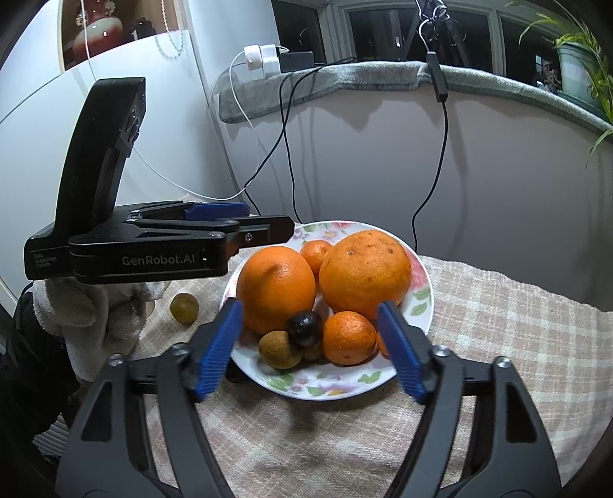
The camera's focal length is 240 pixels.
less depth (the point at <271, 104> vs the point at <299, 309>): the point at <299, 309>
the point at <166, 223> depth (from camera): 10 cm
the point at <401, 152> distance from the point at <483, 96>: 16 cm
distance between the point at <271, 104> and the point at <166, 223>: 37 cm
the point at <268, 407> distance to camera: 15 cm
the point at <268, 407> ↔ the point at <444, 169> distance: 36 cm
